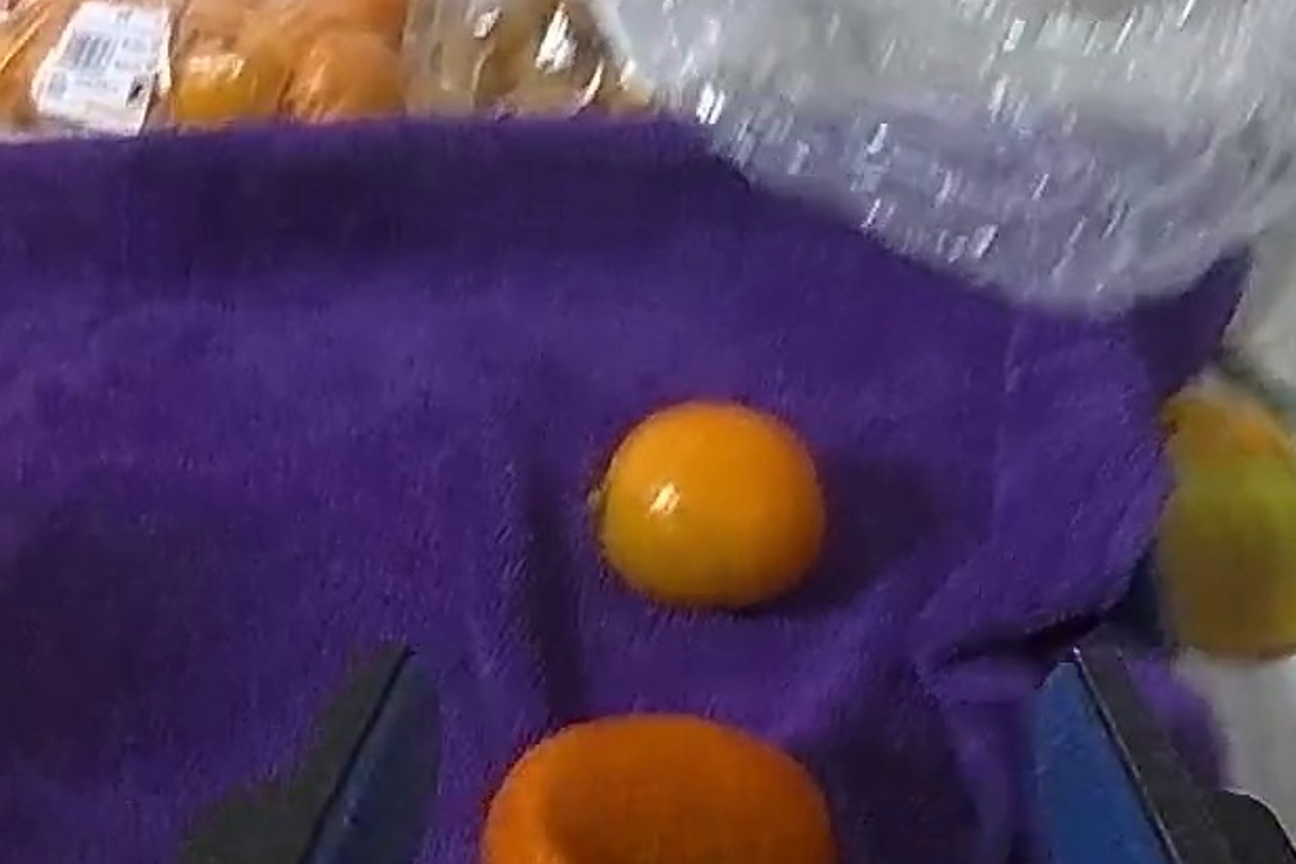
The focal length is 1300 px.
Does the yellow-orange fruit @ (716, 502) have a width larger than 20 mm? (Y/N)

Y.

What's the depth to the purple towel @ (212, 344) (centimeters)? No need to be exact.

About 27 cm.

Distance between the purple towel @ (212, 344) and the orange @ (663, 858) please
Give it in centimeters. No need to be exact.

About 18 cm.

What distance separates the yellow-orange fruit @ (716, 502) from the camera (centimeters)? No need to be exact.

About 19 cm.

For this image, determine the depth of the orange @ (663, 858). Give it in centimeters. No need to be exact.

About 13 cm.

